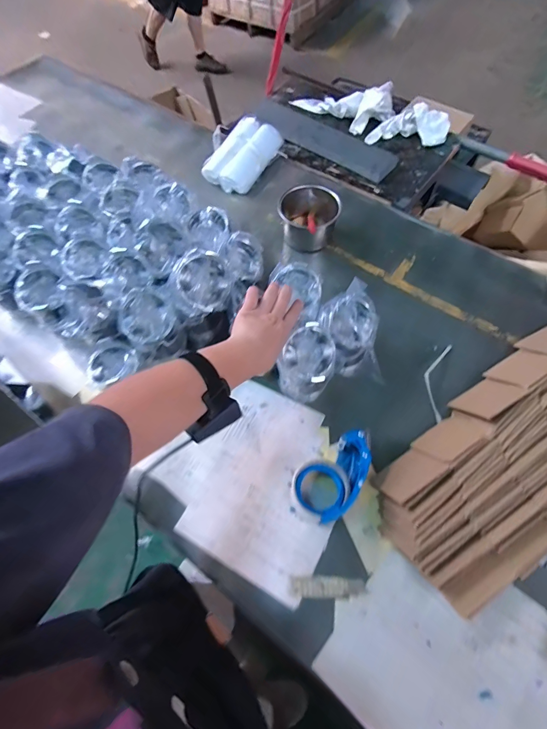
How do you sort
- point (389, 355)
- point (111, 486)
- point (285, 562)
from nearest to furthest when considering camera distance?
point (111, 486), point (285, 562), point (389, 355)

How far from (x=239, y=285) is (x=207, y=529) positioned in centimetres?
39.3

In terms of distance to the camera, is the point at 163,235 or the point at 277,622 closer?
the point at 277,622

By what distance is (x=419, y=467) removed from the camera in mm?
538

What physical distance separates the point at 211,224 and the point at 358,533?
24.11 inches

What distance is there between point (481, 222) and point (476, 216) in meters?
0.034

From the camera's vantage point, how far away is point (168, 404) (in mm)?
370

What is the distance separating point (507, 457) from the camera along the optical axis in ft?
1.717

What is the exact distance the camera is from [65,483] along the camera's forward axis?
0.246m

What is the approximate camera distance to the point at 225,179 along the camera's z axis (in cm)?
87.7

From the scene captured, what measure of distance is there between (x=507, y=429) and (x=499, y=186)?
3.394ft

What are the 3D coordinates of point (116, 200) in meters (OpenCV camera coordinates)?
(-0.325, -0.341, 0.743)

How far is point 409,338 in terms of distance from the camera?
2.296 feet

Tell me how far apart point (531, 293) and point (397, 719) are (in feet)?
2.437

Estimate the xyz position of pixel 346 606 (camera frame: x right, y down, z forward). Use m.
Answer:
(0.101, 0.335, 0.495)

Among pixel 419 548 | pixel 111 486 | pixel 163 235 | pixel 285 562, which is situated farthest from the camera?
pixel 163 235

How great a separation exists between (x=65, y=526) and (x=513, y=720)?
574mm

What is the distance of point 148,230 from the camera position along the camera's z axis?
586 mm

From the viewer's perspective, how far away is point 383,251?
79.2 centimetres

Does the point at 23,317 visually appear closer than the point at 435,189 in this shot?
Yes

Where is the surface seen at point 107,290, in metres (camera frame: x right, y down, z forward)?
(-0.291, -0.130, 0.627)

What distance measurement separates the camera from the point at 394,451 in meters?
0.589

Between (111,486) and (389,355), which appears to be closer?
(111,486)
